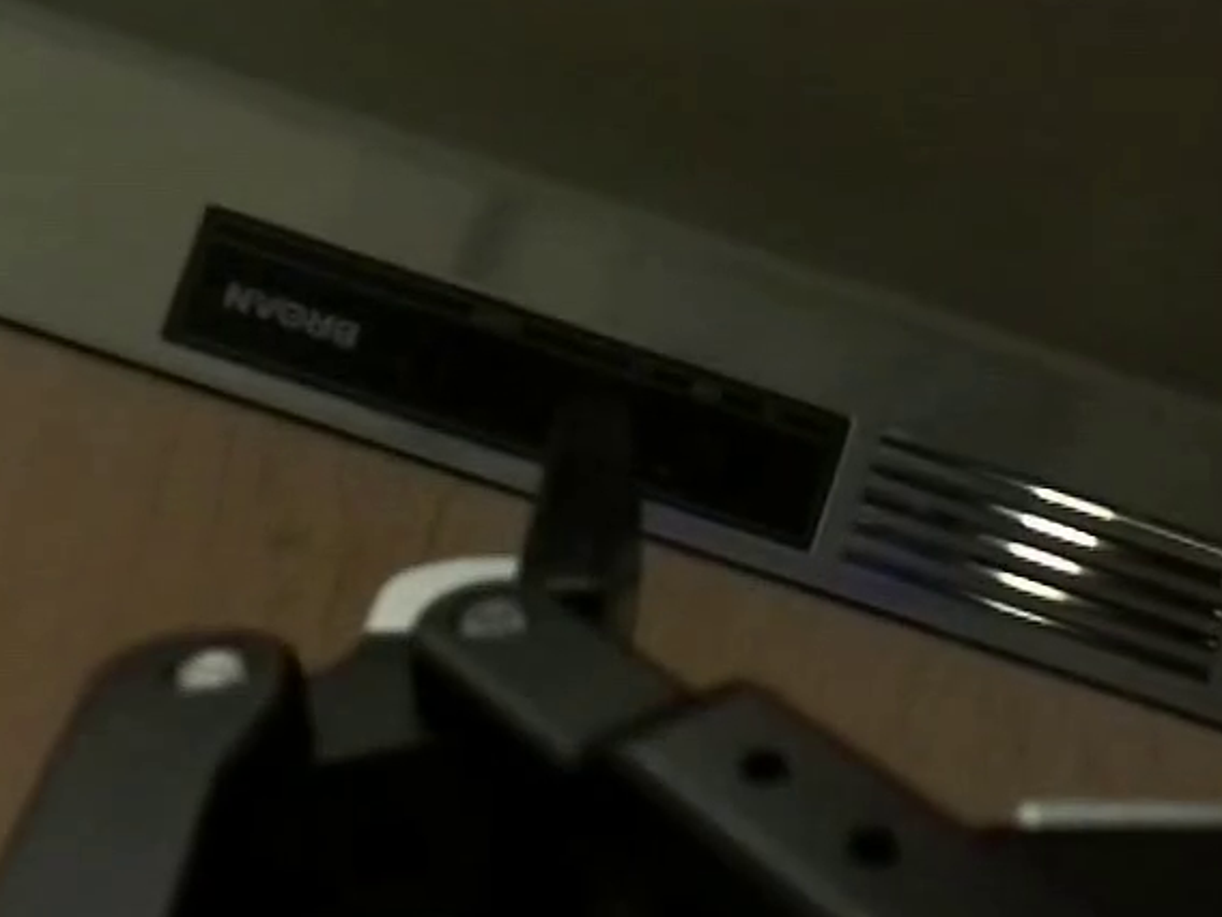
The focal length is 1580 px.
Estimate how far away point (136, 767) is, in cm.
9.6
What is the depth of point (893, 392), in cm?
34.3
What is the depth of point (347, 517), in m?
0.335
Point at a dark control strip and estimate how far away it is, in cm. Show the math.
Location: (424, 345)
Edges: (183, 271), (828, 485)
Span in pixels = sqrt((828 - 183)^2 + (485 - 271)^2) = 680 px
Real span: about 14.5 cm
Depth = focal length * real span / span in pixels = 1580 * 14.5 / 680 = 33.7 cm
